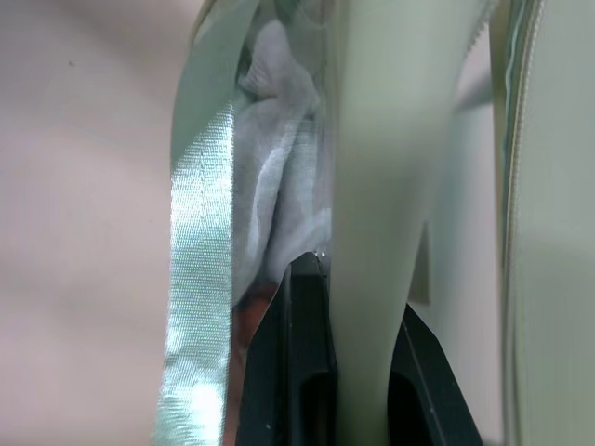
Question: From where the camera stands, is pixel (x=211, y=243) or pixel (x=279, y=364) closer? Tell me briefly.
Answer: Checking pixel (x=211, y=243) against pixel (x=279, y=364), the one with less depth is pixel (x=279, y=364).

